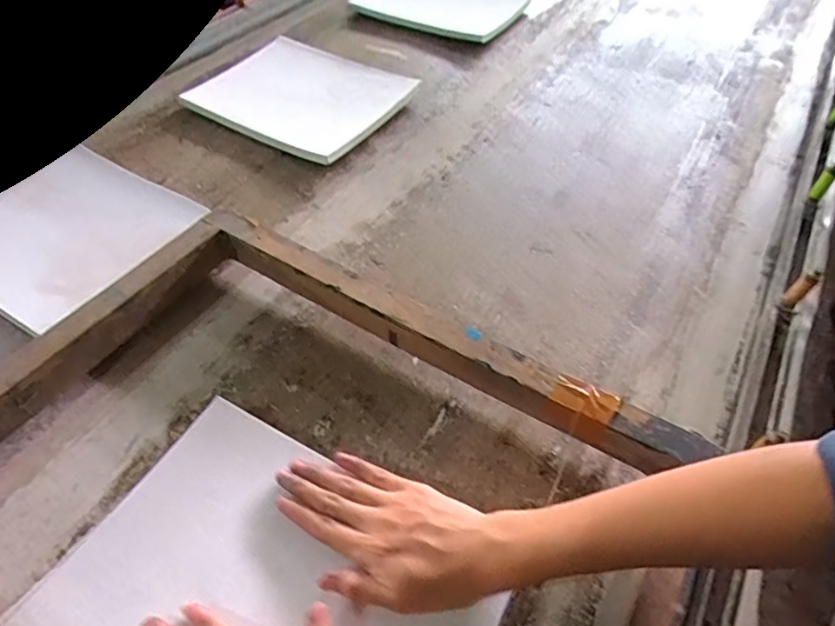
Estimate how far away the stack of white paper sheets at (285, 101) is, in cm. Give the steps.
Endpoints: (179, 96), (419, 81)
True size: about 33.9 cm
Apparent size = sqrt((419 - 179)^2 + (96 - 81)^2) = 240 px
Focal length: about 550 px
Distance from the camera = focal length * true size / apparent size = 550 * 33.9 / 240 = 77.7 cm
